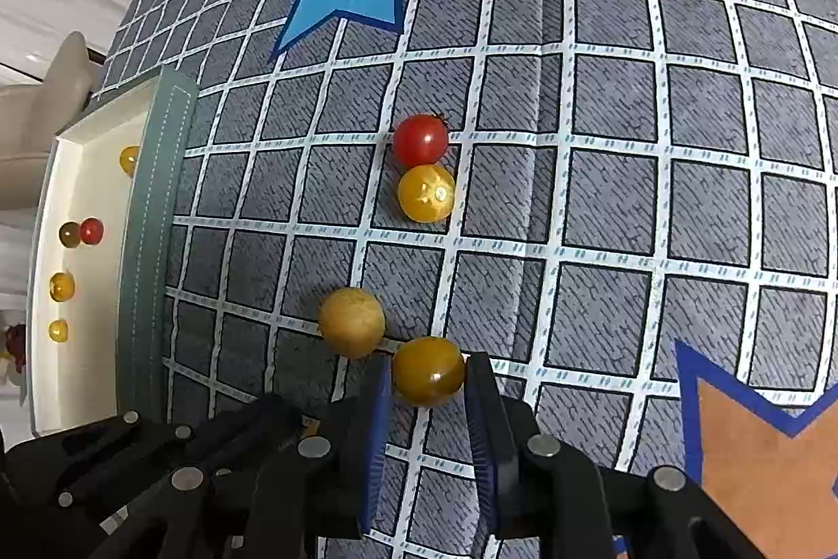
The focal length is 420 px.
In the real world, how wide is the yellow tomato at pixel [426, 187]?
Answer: 2.1 centimeters
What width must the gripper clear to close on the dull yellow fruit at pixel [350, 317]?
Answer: 2.6 centimeters
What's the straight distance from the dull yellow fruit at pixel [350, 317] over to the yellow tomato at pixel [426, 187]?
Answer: 5.5 centimeters
